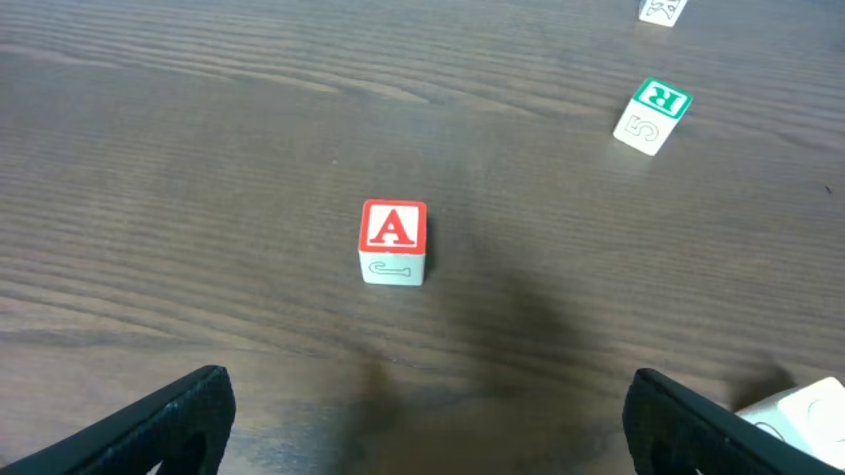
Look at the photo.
Q: Hey, how would you shift the block at pixel [391, 243] so it ends up where the cube at pixel [799, 414] is? Use the camera's left/right, up/down and forward/back. (Unit: meters)
A: right by 0.157 m, then down by 0.065 m, then back by 0.032 m
Q: Compared with 0.016 m, is the block at pixel [391, 243] wider? (yes/no)
A: yes
